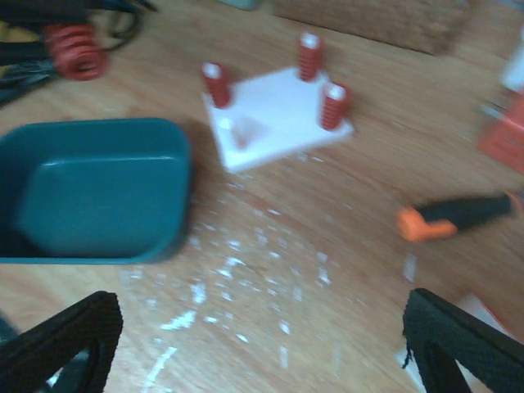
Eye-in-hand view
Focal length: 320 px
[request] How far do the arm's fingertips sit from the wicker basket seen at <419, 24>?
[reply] 42.9 cm
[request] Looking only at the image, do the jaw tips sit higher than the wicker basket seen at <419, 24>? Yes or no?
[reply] no
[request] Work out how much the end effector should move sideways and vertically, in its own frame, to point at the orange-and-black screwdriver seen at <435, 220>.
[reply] 16.8 cm to the right / 8.9 cm down
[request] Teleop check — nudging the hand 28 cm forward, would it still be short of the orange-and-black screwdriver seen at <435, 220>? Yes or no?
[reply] no
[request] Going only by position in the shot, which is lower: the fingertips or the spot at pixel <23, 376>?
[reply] the spot at pixel <23, 376>
